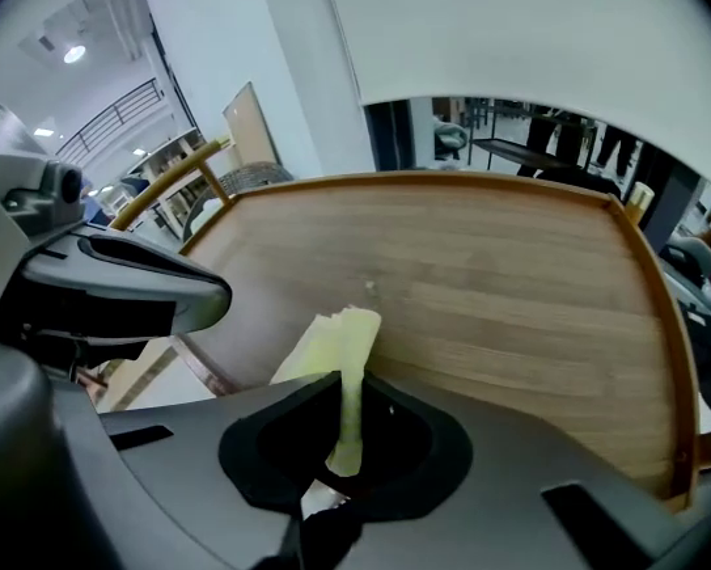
depth to pixel column 248, row 104 (meters): 0.602
real distance pixel column 218, row 130 to pixel column 363, row 257 (meters): 1.889
pixel column 223, row 240 depth estimate (meters): 0.281
pixel column 218, row 130 rearward offset from pixel column 456, row 305 (meters): 1.000
deeper of pixel column 310, row 237 and pixel column 363, row 257: pixel column 310, row 237
line length pixel column 310, row 237 to pixel column 452, row 282 (meters): 0.152
distance from camera to pixel column 452, row 282 (meters): 0.136
